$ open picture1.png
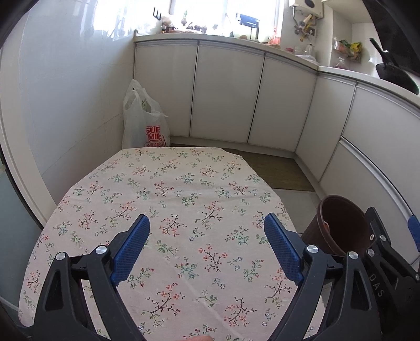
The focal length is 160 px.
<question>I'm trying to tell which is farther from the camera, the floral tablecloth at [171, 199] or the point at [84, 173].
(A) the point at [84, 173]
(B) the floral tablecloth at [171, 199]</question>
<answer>(A) the point at [84, 173]</answer>
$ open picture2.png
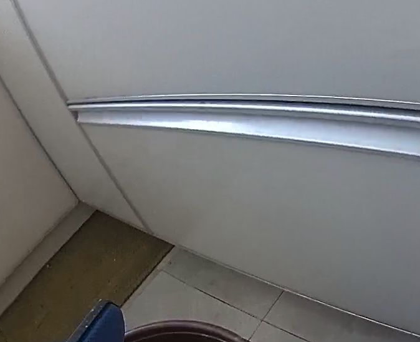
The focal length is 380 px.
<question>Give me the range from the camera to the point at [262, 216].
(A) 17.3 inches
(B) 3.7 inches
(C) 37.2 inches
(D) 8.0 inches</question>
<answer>(A) 17.3 inches</answer>
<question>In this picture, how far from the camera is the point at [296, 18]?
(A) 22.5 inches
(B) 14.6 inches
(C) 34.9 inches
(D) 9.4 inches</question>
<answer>(D) 9.4 inches</answer>
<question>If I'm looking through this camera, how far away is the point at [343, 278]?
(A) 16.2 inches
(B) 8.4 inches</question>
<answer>(A) 16.2 inches</answer>
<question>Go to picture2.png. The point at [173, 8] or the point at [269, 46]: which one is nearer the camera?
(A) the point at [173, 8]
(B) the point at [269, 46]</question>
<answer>(B) the point at [269, 46]</answer>
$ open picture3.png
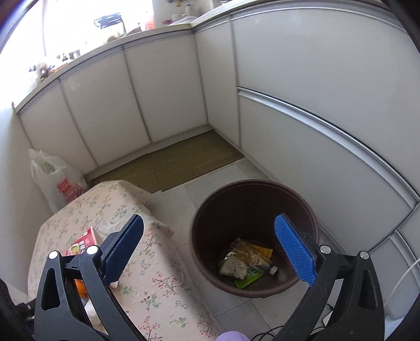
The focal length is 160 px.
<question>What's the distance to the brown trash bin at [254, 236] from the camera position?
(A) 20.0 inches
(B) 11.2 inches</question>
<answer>(A) 20.0 inches</answer>
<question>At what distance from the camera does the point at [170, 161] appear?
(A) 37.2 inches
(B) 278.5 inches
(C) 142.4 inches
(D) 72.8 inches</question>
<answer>(A) 37.2 inches</answer>
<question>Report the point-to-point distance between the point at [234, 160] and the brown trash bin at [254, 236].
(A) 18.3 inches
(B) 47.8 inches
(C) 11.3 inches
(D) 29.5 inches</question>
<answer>(A) 18.3 inches</answer>
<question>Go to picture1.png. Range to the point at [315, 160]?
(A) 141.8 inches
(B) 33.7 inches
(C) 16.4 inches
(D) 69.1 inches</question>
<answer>(B) 33.7 inches</answer>
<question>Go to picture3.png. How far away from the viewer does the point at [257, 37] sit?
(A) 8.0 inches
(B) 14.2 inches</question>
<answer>(B) 14.2 inches</answer>
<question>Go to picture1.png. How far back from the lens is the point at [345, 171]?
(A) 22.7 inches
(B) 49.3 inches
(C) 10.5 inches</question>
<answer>(A) 22.7 inches</answer>
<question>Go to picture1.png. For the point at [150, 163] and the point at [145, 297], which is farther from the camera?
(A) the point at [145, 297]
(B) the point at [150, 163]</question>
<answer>(B) the point at [150, 163]</answer>
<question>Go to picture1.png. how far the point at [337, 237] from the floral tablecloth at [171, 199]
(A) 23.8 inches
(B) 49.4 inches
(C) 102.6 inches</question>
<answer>(A) 23.8 inches</answer>
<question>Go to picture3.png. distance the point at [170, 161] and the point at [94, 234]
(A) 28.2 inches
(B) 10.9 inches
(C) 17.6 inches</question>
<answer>(A) 28.2 inches</answer>
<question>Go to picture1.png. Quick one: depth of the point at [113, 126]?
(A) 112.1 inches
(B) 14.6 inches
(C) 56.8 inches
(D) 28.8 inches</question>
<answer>(D) 28.8 inches</answer>
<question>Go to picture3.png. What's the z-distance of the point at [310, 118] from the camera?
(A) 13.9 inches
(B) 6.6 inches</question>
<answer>(A) 13.9 inches</answer>
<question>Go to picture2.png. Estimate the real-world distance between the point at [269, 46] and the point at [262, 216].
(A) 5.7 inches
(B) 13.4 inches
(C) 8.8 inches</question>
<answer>(C) 8.8 inches</answer>
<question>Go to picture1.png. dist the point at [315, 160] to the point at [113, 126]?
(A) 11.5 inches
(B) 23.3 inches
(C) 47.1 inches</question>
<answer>(C) 47.1 inches</answer>
